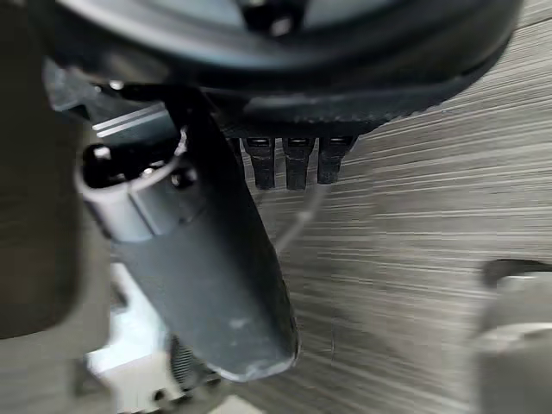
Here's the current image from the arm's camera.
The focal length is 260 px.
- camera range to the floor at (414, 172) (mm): 584
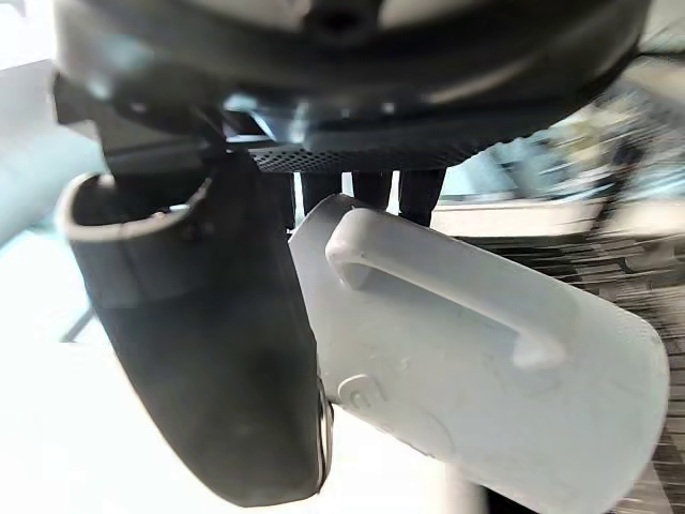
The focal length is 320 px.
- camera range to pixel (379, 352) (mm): 84
